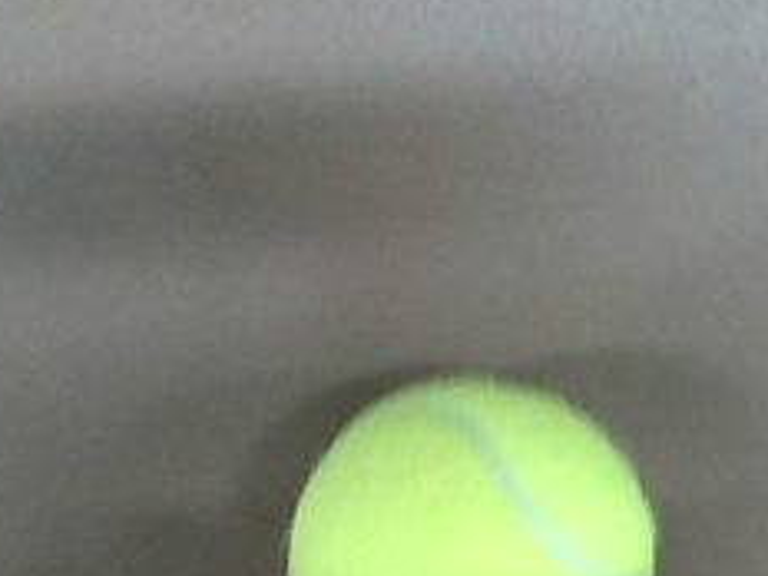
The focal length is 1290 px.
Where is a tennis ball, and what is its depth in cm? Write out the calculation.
Position in the image: (471, 528)
Edge pixels: (289, 567), (653, 567)
Size in the image = 653 - 289 = 364 px
Real size: about 6.4 cm
Depth = focal length * real size / size in the image = 1290 * 6.4 / 364 = 22.7 cm
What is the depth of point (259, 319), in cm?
25.9
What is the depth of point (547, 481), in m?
0.218
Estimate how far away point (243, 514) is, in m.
0.269
